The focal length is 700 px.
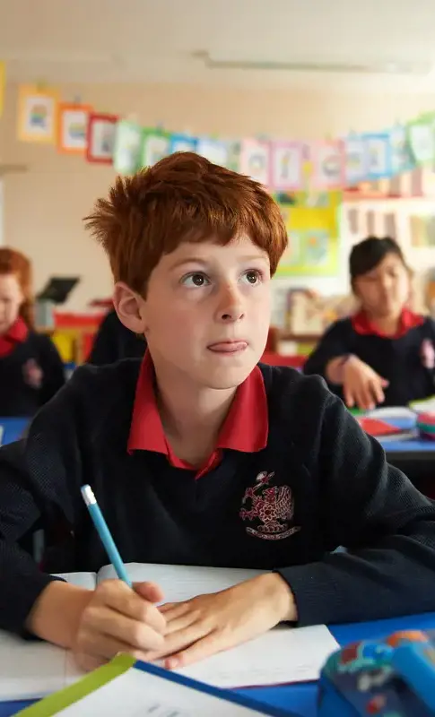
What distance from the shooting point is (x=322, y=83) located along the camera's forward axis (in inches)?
193

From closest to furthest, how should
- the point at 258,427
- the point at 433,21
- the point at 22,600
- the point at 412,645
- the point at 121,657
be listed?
the point at 412,645 → the point at 121,657 → the point at 22,600 → the point at 258,427 → the point at 433,21

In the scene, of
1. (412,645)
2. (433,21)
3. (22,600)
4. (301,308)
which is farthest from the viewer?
(301,308)

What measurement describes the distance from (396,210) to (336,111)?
2.74ft

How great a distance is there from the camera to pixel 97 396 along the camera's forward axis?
2.95 feet

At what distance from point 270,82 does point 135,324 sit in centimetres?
448

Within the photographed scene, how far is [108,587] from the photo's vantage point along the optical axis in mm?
625

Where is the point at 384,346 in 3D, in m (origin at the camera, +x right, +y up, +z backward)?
(0.58, 0.04, -2.43)

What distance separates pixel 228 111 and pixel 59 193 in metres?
1.34

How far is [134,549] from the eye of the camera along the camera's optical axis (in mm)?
861

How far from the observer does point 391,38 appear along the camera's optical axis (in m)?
4.04

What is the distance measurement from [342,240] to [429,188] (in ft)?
2.49

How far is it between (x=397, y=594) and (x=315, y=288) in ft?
14.8

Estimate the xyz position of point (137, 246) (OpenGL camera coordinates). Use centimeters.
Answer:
(-9, 13, -83)

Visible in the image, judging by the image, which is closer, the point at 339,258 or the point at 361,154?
the point at 361,154

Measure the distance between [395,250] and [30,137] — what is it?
195cm

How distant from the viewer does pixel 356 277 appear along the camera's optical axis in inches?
95.9

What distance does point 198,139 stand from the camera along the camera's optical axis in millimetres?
3768

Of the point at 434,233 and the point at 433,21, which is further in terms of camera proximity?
the point at 434,233

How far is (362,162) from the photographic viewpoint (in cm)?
387

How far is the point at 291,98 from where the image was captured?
5008 mm

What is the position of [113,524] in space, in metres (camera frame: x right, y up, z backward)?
(-0.13, -0.21, -0.86)

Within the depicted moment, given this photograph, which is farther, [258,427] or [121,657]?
[258,427]
